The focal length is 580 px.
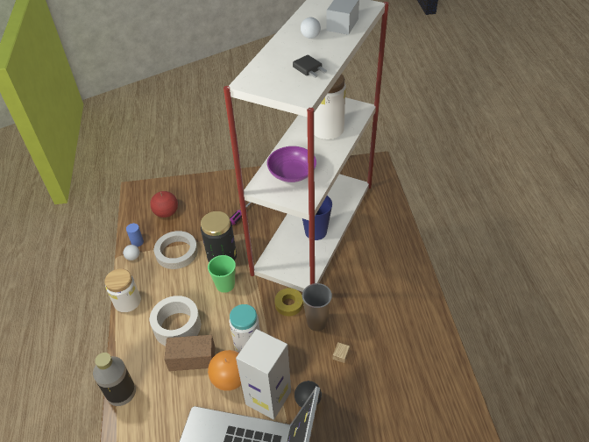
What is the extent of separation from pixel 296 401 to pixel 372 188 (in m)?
0.68

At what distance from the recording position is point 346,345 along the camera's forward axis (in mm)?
1283

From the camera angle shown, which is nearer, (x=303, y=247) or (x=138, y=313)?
(x=138, y=313)

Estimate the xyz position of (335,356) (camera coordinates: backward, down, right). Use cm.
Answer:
(-126.9, 29.8, 9.0)

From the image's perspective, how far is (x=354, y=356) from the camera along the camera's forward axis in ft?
4.22

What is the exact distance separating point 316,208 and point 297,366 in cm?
35.5

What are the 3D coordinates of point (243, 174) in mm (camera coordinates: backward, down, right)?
(-1694, -134, -149)

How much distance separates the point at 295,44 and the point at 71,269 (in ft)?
6.13

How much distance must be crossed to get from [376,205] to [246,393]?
0.66m

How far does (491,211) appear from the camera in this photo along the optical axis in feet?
9.09

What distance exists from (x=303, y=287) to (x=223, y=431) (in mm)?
386

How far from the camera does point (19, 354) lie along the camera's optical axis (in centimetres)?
233.0

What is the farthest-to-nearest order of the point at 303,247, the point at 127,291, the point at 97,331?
the point at 97,331 → the point at 303,247 → the point at 127,291

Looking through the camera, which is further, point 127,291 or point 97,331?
point 97,331

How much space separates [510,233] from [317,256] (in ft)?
5.07

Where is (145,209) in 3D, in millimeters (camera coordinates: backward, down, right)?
(-1612, -33, -412)

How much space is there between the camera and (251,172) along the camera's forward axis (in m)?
1.70

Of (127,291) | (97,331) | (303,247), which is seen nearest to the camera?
(127,291)

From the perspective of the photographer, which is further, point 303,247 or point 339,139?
point 303,247

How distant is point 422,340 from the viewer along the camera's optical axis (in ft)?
4.29

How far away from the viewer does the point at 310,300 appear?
51.86 inches

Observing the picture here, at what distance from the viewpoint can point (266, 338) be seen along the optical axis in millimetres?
1096

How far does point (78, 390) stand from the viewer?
221.7 cm
